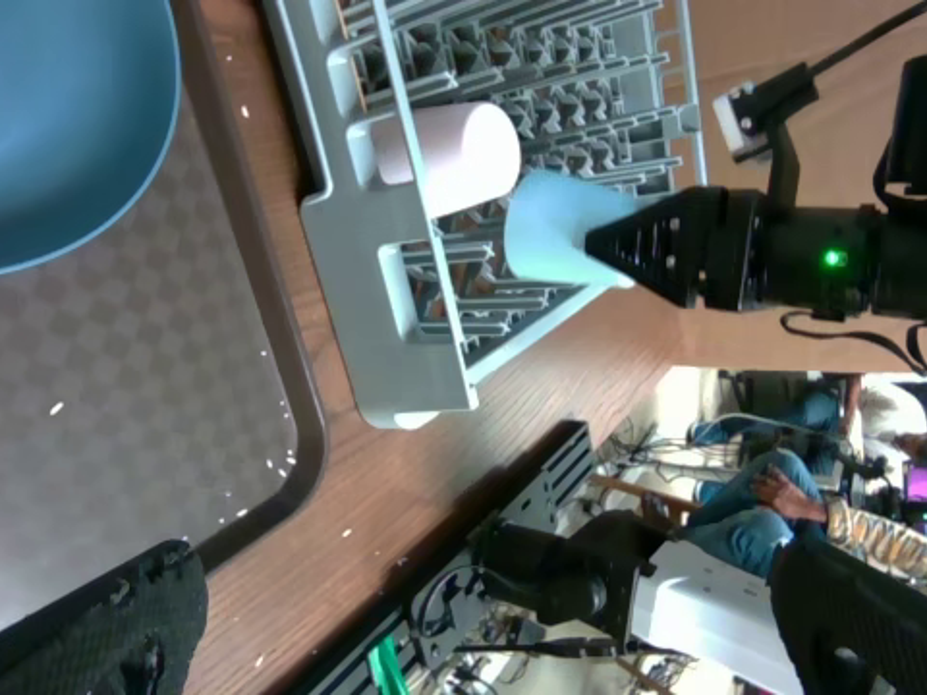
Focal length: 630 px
fingertip-to-big round blue plate near <22, 87> lateral offset (cm; use signs: + is left):
21
the big round blue plate near <22, 87> forward separation from the jaw tips along the gripper's axis (cm):
23
